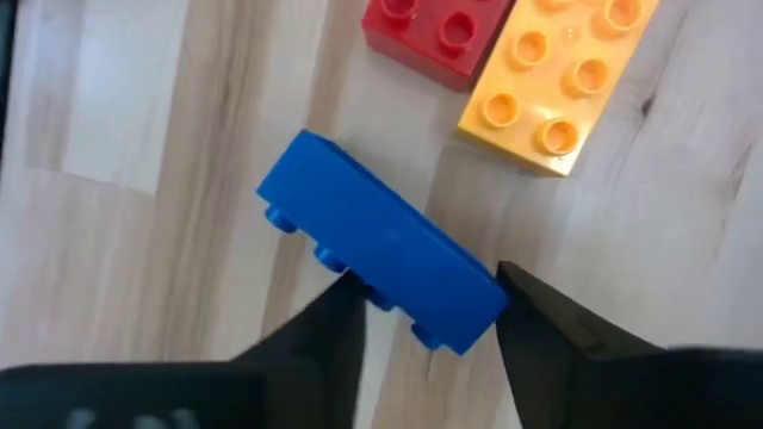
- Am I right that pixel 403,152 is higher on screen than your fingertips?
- Yes.
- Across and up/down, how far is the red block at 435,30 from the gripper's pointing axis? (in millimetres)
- Go 2 millimetres to the right and 65 millimetres up.
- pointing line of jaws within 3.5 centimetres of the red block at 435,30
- No.
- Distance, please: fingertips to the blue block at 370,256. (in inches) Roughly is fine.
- 1 inch.
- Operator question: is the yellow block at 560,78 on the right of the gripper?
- Yes.
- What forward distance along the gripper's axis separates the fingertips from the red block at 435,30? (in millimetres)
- 11 millimetres.
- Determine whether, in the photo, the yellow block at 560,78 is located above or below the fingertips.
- The yellow block at 560,78 appears above the fingertips in the photo.
